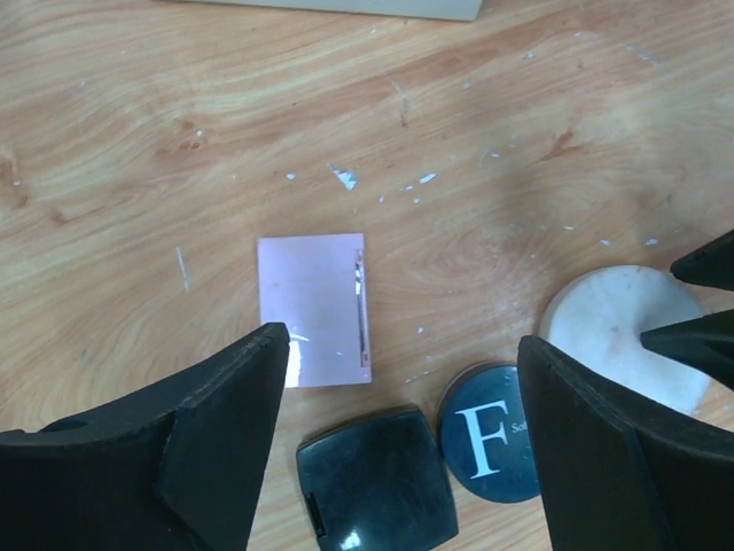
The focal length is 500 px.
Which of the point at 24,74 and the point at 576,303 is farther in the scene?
the point at 24,74

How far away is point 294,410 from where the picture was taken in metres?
0.249

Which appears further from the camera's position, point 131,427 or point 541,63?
point 541,63

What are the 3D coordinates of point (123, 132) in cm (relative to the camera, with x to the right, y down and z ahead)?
(-12.2, -7.2, 25.9)

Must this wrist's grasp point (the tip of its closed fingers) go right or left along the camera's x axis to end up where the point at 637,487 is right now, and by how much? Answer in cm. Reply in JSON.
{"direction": "right", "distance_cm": 3.0}

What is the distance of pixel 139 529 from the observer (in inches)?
2.77

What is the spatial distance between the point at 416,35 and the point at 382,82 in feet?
0.105

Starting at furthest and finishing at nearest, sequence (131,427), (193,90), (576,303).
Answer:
(193,90)
(576,303)
(131,427)

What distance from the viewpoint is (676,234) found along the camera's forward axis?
0.254 metres

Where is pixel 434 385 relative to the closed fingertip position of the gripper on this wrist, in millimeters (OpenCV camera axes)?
(24, 36, 101)

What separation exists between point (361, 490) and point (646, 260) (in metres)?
0.187

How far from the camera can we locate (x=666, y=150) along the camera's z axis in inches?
10.12

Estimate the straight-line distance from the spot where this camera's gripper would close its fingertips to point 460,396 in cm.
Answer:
9.0

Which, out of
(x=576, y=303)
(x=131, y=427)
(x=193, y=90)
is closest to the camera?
(x=131, y=427)

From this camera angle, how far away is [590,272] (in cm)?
24.5

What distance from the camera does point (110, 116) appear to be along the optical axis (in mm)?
259

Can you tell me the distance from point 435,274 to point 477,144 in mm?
73

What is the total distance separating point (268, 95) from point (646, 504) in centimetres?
24.6

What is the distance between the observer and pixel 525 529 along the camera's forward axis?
0.244 meters

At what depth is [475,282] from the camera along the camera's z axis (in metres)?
0.253

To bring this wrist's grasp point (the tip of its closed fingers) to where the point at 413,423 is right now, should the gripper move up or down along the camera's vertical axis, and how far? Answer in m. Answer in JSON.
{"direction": "down", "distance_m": 0.048}

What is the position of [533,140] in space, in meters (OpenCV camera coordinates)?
(0.089, -0.072, 0.258)

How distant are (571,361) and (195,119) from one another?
222 mm

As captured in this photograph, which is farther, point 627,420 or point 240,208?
point 240,208

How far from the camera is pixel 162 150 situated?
258 millimetres

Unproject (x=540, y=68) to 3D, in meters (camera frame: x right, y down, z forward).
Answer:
(0.094, -0.112, 0.260)

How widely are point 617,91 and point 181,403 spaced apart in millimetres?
270
